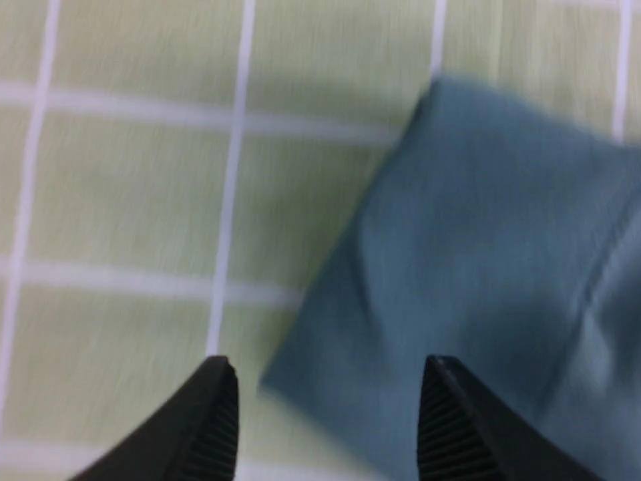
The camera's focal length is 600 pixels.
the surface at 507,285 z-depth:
146 mm
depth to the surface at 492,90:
149 mm
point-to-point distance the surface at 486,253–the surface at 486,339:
21 mm
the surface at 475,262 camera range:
146 mm
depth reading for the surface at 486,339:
145 mm
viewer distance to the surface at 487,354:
145 mm
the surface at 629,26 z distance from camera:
151 mm
